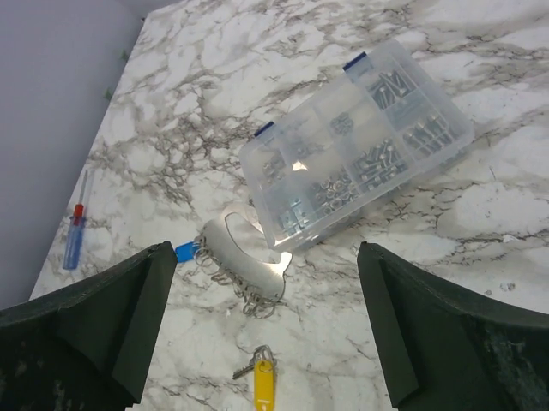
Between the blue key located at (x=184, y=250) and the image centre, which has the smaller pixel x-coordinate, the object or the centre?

the object

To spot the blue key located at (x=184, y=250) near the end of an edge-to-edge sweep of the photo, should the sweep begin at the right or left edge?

right

